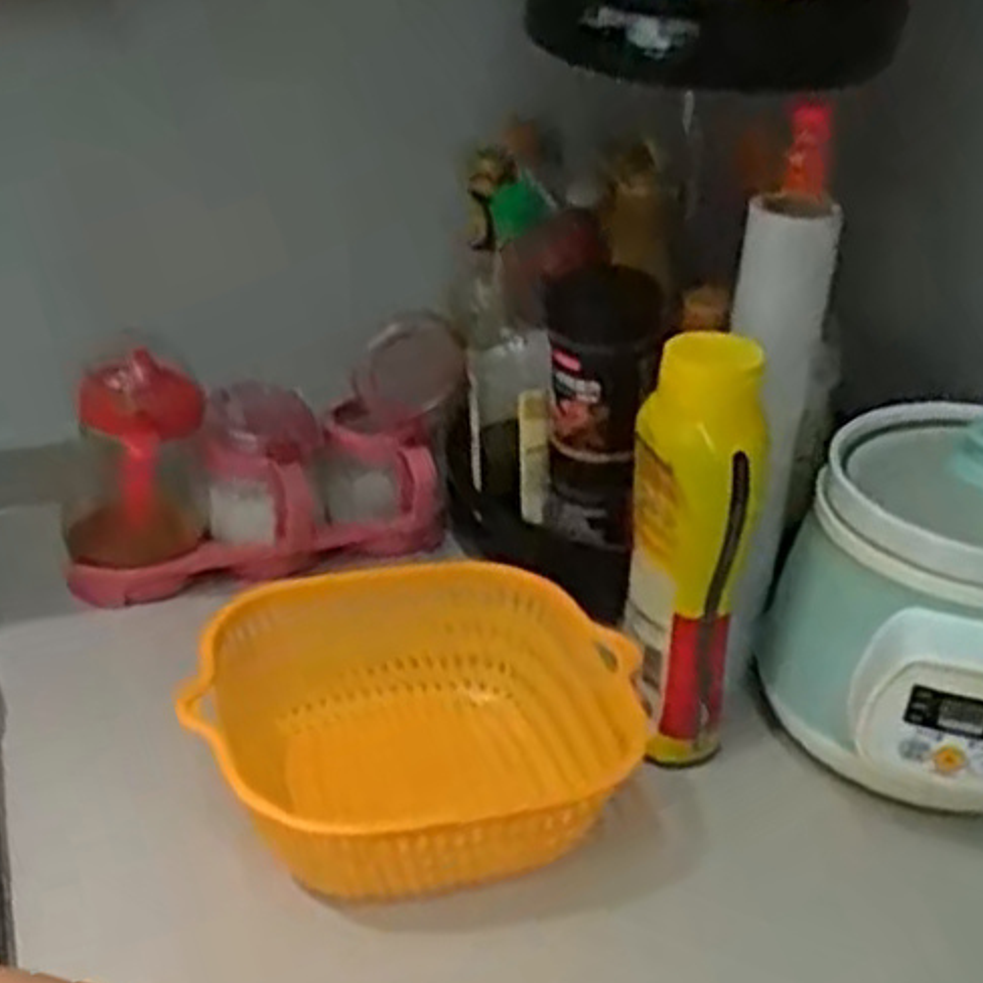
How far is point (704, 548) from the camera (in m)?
0.73
